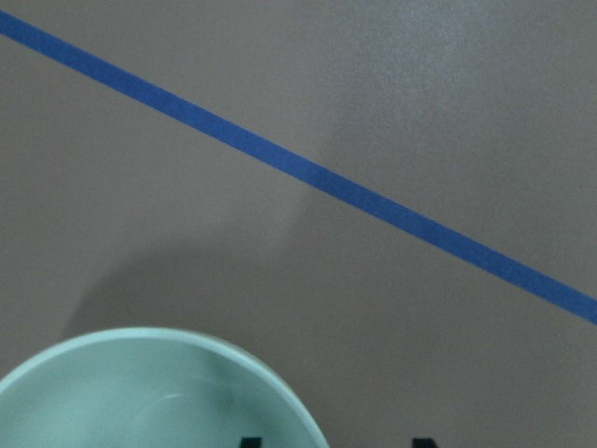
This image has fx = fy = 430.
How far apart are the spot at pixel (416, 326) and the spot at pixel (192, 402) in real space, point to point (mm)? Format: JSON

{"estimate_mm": 105}

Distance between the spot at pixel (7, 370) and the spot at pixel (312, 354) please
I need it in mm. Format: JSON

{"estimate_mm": 139}

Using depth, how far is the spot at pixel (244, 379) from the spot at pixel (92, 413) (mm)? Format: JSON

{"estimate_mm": 63}

